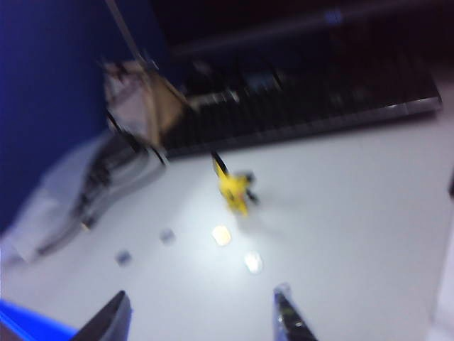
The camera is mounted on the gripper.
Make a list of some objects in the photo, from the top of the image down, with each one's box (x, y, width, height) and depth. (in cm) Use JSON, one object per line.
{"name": "black monitor", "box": [150, 0, 284, 55], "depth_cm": 55.7}
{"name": "brown cardboard box", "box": [104, 61, 83, 86], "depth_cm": 61.6}
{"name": "black keyboard", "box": [163, 63, 278, 95], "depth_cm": 51.4}
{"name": "black cable", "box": [37, 111, 129, 145], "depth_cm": 53.5}
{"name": "yellow pikachu figurine", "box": [211, 152, 47, 63], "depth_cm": 38.8}
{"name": "blue plastic object", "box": [0, 300, 77, 41], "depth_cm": 36.6}

